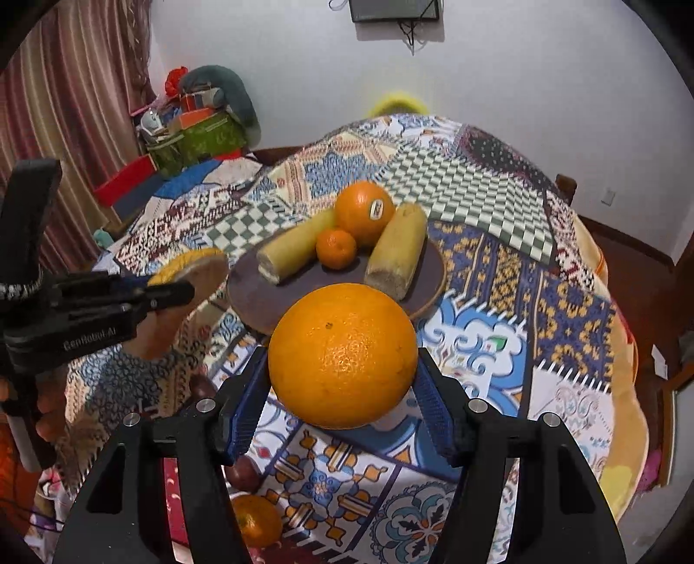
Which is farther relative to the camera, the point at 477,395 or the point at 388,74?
the point at 388,74

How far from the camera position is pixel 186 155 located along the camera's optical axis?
4.028 feet

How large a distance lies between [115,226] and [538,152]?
197.8 cm

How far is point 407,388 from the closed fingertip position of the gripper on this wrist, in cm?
4.0

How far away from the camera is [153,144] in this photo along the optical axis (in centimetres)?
122.8

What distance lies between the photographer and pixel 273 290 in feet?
0.774

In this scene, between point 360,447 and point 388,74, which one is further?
point 388,74

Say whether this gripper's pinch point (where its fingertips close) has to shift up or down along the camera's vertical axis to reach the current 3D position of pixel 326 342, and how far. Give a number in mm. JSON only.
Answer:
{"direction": "up", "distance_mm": 17}

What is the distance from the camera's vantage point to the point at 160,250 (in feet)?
0.977

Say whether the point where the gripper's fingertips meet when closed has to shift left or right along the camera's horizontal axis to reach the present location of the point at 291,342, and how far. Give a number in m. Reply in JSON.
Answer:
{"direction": "left", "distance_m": 0.019}

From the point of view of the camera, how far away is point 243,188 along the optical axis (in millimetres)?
384

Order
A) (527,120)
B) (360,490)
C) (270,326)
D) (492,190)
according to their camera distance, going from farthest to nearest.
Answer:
(527,120) → (492,190) → (270,326) → (360,490)

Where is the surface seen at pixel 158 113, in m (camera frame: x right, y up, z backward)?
(-1.218, 1.171, -1.210)

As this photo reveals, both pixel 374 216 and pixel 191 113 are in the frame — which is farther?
pixel 191 113

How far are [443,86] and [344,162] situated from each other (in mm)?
1008

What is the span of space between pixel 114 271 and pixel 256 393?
0.415 m

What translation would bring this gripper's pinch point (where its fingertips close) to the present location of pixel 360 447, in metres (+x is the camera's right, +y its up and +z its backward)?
(0.011, -0.057, -0.008)

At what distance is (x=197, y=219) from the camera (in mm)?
331

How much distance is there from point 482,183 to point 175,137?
1577 mm

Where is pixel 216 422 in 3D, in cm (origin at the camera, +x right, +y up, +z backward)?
(-3.8, -4.2, -6.9)

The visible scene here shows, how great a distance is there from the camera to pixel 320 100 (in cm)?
120.6

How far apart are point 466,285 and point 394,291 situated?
7.2 cm

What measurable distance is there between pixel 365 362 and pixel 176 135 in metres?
1.670

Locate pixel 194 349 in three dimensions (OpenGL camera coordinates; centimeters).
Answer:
(-12.4, -5.3, -20.2)

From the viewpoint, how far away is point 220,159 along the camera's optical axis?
952 mm

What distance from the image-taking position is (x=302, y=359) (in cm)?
9.2

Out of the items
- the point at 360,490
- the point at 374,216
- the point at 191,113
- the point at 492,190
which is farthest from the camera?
the point at 191,113
